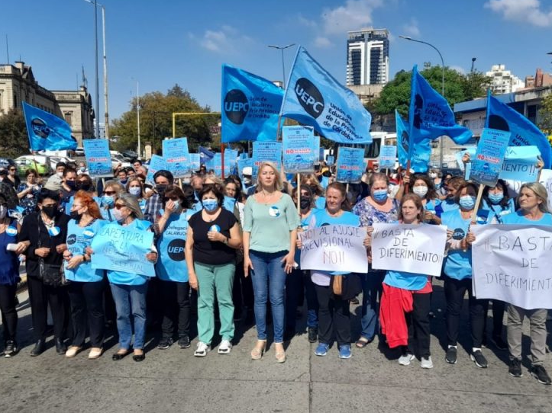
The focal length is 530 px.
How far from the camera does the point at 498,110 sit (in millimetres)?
7515

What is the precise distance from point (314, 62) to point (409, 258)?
11.5ft

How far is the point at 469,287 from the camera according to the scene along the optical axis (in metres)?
5.26

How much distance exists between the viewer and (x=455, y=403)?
4288mm

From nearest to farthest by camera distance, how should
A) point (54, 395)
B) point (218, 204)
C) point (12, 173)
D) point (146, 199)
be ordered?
point (54, 395) → point (218, 204) → point (146, 199) → point (12, 173)

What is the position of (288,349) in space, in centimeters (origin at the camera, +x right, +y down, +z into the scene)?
(13, 148, 550)

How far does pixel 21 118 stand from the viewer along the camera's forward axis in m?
49.7

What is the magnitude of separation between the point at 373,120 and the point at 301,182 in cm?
5419

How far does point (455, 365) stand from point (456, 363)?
0.20 feet

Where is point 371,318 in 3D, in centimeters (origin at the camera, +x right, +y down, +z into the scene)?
(101, 119, 568)

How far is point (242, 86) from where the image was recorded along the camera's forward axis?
7905 mm

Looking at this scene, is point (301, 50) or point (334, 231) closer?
point (334, 231)

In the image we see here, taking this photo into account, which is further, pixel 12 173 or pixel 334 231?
pixel 12 173

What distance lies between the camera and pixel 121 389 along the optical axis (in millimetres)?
4531

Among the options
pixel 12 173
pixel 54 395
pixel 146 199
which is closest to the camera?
pixel 54 395

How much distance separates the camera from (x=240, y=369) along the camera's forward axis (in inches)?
196

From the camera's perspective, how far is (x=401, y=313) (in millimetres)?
5043

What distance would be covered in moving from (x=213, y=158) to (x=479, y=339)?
48.4 ft

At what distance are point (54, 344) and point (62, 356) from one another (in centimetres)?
41

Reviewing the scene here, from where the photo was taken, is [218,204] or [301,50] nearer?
[218,204]

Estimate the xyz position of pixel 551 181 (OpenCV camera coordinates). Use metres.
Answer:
(3.43, -0.31, 6.72)

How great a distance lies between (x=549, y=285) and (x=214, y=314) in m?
3.30

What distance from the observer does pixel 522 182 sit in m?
7.36
